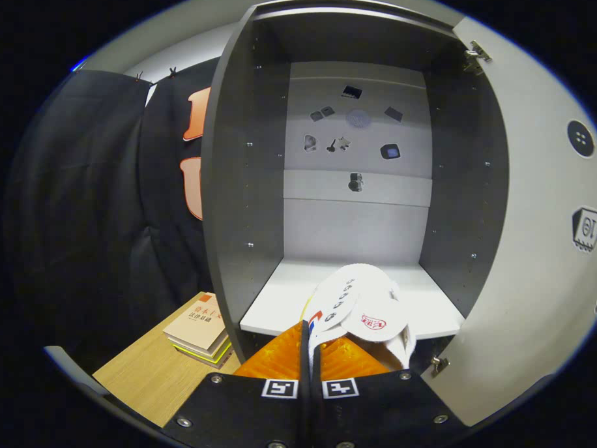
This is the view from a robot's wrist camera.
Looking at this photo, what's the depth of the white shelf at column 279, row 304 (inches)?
12.1 in
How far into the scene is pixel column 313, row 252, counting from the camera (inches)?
19.9 in
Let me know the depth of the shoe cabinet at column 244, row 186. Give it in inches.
10.8 in
